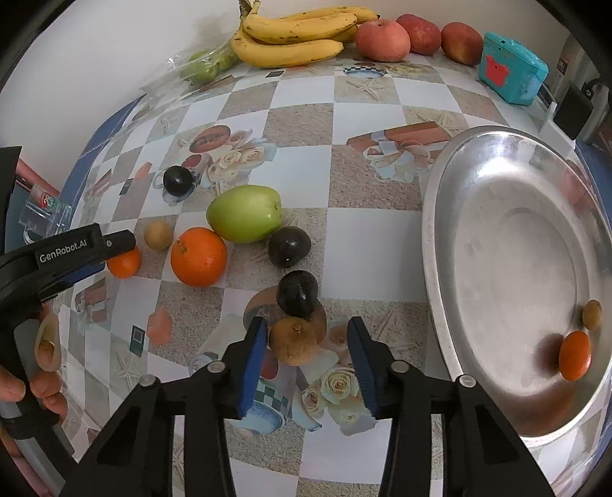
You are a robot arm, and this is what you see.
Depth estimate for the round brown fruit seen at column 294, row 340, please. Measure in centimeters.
roughly 11.4 cm
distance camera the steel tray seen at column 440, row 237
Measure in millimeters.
roughly 115 mm
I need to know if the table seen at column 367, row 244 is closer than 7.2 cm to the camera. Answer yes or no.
no
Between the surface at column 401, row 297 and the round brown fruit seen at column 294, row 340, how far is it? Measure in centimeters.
roughly 6.8 cm
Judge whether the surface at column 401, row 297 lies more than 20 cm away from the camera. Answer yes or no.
no
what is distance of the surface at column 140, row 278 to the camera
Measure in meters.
roughly 0.176 m
